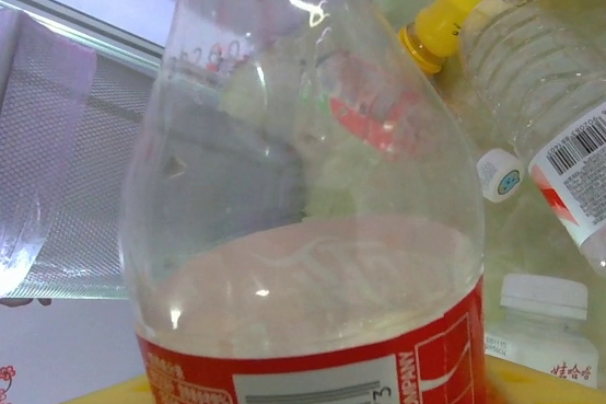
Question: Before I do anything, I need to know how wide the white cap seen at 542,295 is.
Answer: Close to 1.7 cm.

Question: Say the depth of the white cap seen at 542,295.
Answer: Approximately 20.5 cm.

